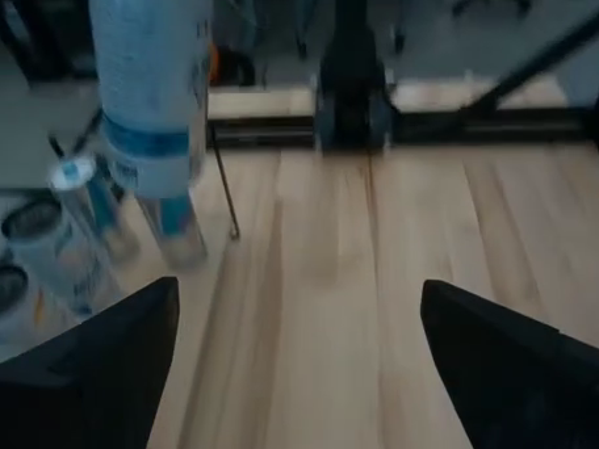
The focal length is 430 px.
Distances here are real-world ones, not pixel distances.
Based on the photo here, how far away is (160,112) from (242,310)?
34.5 cm

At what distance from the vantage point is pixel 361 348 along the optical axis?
0.474 metres

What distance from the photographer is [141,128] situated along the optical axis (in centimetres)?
21.5

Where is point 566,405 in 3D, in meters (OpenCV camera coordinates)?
(0.042, 0.029, 0.069)

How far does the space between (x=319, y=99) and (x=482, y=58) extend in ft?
7.044

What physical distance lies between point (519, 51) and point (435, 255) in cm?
246.0

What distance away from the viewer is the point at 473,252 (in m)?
0.551

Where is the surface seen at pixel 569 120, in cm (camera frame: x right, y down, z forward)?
(42.1, -16.3, 68.8)

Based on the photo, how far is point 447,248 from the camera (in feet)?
1.828

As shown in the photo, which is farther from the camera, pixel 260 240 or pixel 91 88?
pixel 91 88

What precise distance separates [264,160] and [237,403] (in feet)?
1.293

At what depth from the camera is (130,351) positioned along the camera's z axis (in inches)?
2.69

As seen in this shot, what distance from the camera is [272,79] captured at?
8.236ft

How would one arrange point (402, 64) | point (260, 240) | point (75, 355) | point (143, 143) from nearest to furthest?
point (75, 355) < point (143, 143) < point (260, 240) < point (402, 64)

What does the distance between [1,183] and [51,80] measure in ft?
3.371

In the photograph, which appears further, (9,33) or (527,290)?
(9,33)

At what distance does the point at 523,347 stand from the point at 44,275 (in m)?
0.396

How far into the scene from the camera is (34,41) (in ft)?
8.399

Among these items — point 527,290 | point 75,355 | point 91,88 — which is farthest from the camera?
point 91,88

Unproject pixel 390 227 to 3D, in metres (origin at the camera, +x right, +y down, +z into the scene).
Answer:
(0.123, 0.005, 0.587)

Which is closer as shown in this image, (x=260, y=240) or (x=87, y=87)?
(x=260, y=240)

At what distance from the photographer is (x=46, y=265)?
360mm

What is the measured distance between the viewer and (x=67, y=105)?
2573 mm
